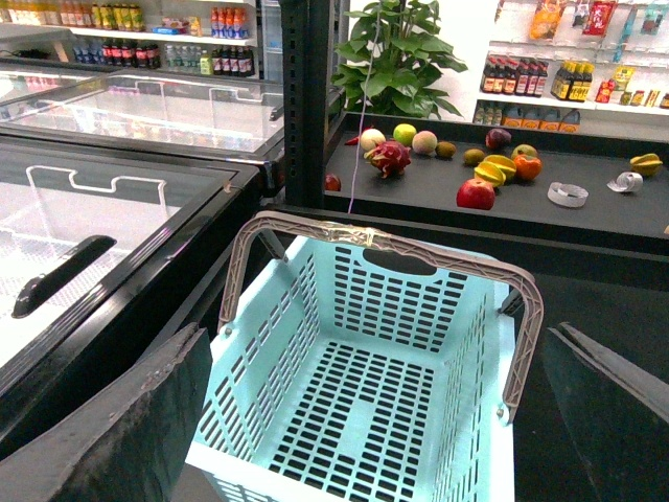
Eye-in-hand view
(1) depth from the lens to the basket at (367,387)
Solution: 61.0 cm
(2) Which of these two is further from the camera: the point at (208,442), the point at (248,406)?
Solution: the point at (248,406)
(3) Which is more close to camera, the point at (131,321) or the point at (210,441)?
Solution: the point at (210,441)
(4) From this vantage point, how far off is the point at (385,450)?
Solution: 52.8 cm
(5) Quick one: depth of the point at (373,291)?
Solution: 63.5 cm
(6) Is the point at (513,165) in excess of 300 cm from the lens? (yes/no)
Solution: no
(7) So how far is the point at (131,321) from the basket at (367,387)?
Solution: 33.5 cm
